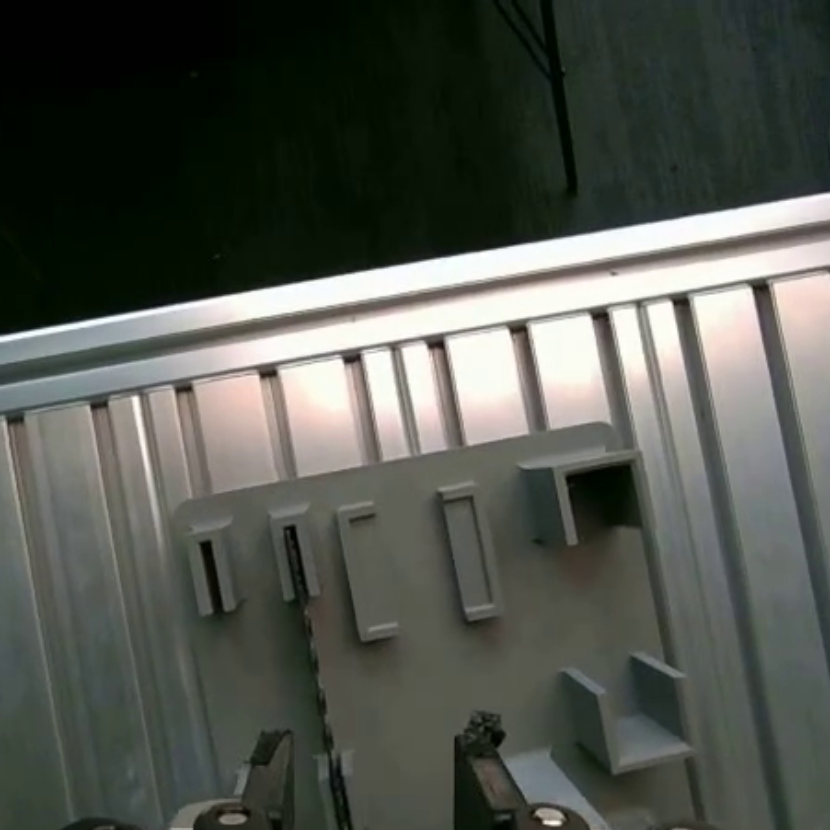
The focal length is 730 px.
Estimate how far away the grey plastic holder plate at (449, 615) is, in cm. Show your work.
Actual size: about 20.9 cm
Edges: (209, 711), (657, 627)
Apparent size = sqrt((657 - 209)^2 + (711 - 627)^2) = 456 px
Depth = focal length * actual size / apparent size = 730 * 20.9 / 456 = 33.5 cm
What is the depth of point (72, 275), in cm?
114.0
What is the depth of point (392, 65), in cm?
117.9
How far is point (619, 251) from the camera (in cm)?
34.5
